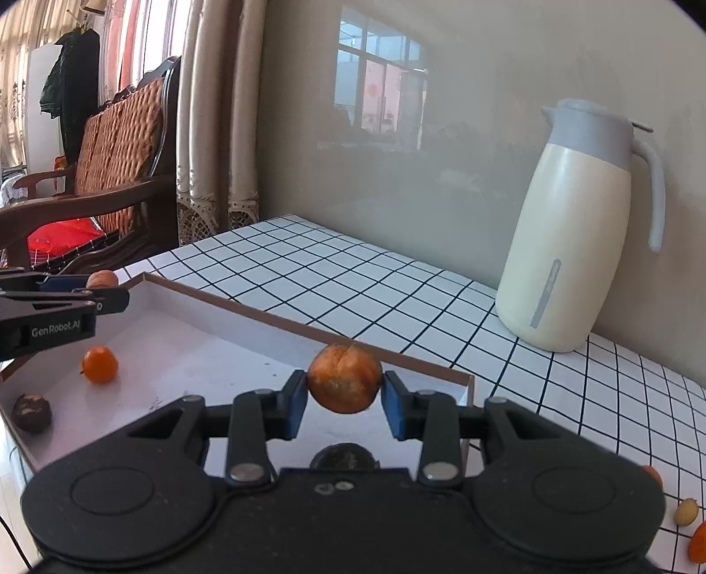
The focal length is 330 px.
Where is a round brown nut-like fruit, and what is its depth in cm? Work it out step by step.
Pixel: (344, 379)
Opposite edges: (344, 345), (344, 413)
Apparent size = 413 - 345 = 68 px
True size ~ 3.0 cm
Depth = focal length * true size / apparent size = 330 * 3.0 / 68 = 14.6 cm
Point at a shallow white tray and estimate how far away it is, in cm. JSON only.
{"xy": [247, 309], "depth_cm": 26.8}
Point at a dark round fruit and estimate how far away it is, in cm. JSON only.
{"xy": [344, 457], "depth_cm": 17.7}
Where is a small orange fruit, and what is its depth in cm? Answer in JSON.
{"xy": [99, 363], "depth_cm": 21.4}
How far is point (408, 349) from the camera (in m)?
0.316
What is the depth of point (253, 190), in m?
0.653
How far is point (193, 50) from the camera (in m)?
0.472
